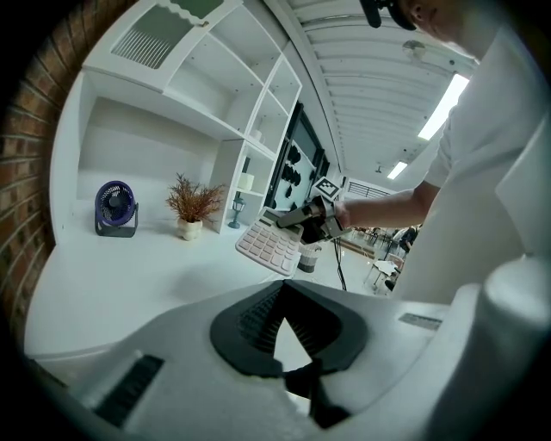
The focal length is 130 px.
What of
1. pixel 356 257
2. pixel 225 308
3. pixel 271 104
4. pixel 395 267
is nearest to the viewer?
pixel 225 308

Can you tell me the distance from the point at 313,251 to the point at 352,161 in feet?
11.657

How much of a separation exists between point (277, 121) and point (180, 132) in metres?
0.634

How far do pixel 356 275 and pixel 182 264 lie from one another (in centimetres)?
295.4

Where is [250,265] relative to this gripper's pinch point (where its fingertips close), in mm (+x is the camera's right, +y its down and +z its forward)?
(-116, 128, 375)

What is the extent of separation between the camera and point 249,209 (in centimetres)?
92.0

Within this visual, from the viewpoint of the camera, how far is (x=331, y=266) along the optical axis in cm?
244.6

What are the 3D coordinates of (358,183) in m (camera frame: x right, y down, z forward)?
(3.385, -1.495, 4.857)

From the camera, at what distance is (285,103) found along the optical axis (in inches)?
29.96

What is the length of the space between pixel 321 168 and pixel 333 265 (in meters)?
2.836

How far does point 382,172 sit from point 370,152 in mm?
1240

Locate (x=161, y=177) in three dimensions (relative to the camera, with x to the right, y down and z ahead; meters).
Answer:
(-0.632, -0.231, 0.547)

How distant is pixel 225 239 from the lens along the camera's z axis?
62.0 centimetres

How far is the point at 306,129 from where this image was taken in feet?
7.616

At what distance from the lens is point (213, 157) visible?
0.772 meters

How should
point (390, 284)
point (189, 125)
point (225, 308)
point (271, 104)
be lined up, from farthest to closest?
point (390, 284) → point (271, 104) → point (189, 125) → point (225, 308)

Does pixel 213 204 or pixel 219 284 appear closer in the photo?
pixel 219 284

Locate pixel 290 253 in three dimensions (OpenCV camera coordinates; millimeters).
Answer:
(27, 73, 269)

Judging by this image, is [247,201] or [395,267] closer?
[247,201]

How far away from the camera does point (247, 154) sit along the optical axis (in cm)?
82.1

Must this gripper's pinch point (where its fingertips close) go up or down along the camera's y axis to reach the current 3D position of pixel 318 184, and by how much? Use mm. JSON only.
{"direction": "up", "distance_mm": 145}

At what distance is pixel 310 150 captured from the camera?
9.148ft

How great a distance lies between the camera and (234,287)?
13.77 inches

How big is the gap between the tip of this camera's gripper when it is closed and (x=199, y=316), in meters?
0.076

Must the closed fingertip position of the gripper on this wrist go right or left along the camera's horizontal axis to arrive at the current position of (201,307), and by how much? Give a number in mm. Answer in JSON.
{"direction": "left", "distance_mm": 52}

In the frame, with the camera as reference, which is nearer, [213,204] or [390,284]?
[213,204]

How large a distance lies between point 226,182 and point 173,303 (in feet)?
1.864
